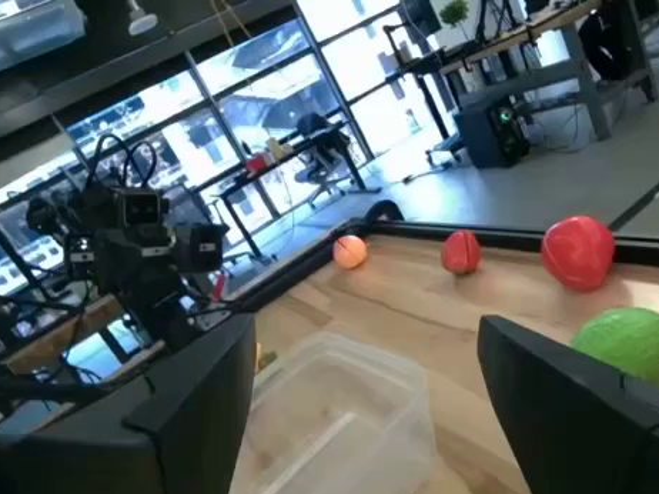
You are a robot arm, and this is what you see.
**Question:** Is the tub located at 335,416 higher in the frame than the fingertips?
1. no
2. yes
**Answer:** 1

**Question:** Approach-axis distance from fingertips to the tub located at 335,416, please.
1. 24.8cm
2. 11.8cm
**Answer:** 1

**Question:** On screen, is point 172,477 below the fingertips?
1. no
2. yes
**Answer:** 2

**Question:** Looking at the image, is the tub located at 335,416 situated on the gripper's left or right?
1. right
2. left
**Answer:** 2

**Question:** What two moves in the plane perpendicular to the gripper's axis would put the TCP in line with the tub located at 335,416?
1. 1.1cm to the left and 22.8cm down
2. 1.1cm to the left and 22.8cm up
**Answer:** 1

